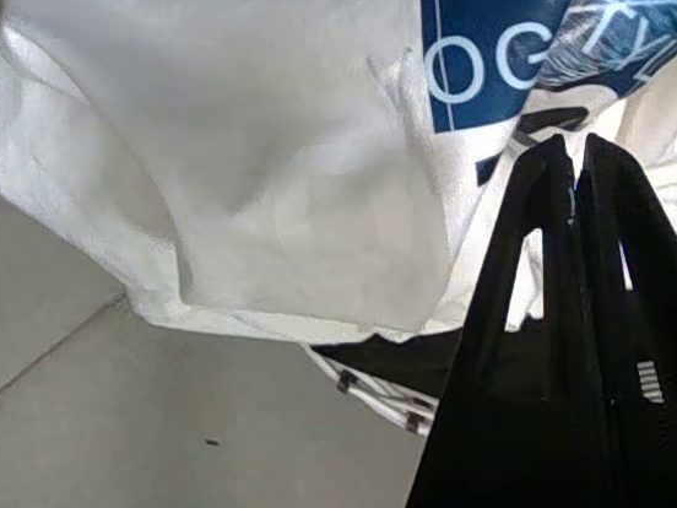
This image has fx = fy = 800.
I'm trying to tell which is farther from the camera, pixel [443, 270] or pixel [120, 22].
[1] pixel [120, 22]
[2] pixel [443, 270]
1
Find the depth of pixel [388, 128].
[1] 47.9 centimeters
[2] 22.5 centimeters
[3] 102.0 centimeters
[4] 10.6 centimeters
2
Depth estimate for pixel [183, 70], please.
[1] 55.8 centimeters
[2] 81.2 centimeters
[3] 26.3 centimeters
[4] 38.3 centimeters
3
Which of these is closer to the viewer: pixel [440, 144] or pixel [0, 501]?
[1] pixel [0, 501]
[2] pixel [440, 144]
2
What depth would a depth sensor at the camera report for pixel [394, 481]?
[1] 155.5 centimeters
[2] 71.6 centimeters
2
